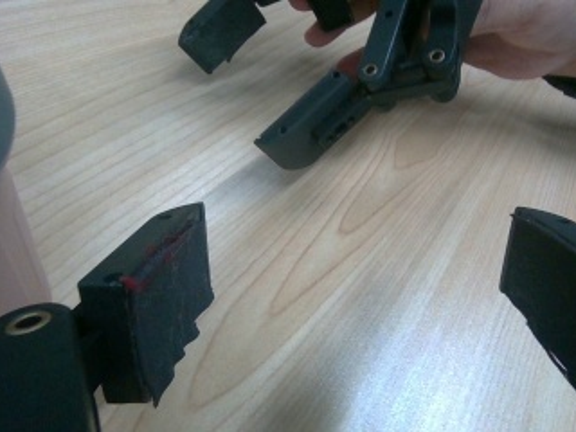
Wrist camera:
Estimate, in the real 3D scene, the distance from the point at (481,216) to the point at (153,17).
roughly 222 millimetres
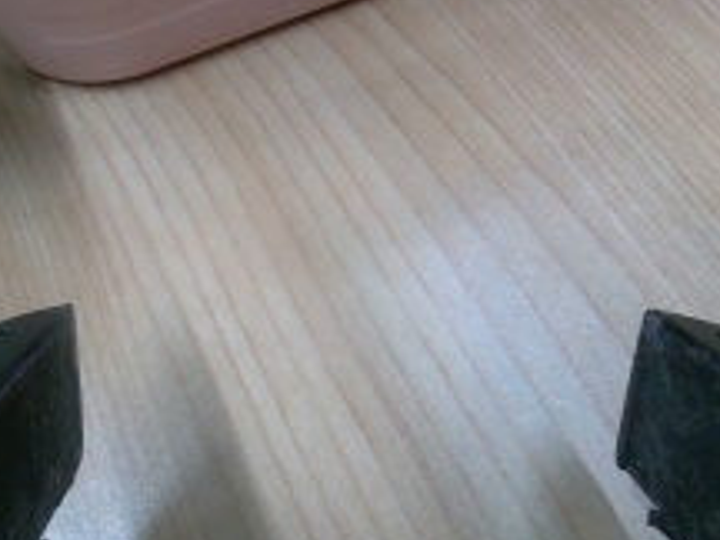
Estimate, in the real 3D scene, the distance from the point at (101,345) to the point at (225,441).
roughly 30 millimetres
